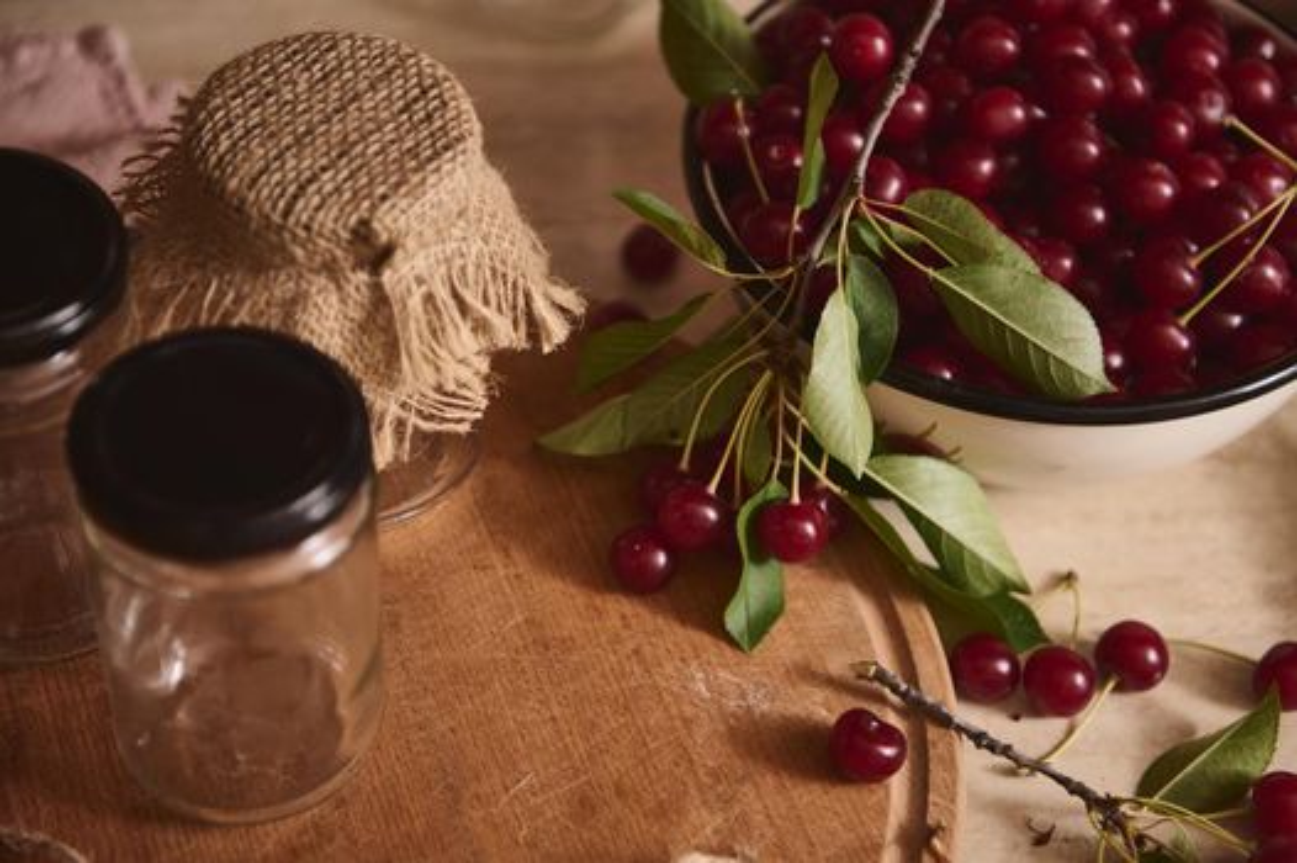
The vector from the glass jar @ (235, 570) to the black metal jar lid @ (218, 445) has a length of 2.8 centimeters.
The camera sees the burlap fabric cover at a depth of 62.8 centimeters.
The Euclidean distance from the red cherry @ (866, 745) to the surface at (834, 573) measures 7.1 centimeters.
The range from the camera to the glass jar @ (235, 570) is 57.7 centimeters.
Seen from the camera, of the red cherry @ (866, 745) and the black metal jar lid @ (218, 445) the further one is the red cherry.
